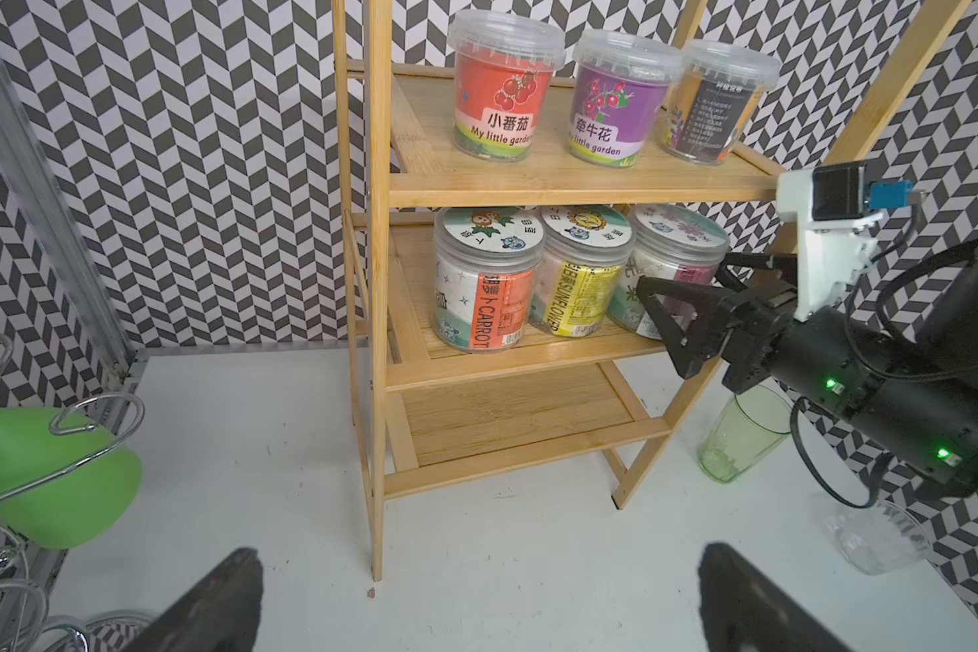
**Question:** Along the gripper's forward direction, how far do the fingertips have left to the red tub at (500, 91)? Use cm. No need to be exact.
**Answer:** ~21 cm

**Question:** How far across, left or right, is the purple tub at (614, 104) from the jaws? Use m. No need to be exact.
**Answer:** Right: 0.09 m

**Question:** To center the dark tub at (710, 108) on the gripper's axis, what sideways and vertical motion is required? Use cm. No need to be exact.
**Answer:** Right: 17 cm, then up: 6 cm

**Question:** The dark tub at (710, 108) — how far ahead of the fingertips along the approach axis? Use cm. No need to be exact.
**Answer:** ~26 cm

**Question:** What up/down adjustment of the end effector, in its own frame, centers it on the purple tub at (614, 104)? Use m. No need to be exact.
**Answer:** Up: 0.07 m

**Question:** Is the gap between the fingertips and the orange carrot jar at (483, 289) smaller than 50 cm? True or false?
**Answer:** True

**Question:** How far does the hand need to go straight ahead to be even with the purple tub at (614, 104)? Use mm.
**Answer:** ~228 mm

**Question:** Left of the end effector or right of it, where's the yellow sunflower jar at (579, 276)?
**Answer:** Right

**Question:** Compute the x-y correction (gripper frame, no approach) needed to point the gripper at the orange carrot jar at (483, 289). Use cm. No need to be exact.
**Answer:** Right: 2 cm, then down: 4 cm

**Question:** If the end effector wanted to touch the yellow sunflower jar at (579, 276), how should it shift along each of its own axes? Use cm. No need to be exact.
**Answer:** Right: 9 cm, then down: 5 cm, then forward: 25 cm

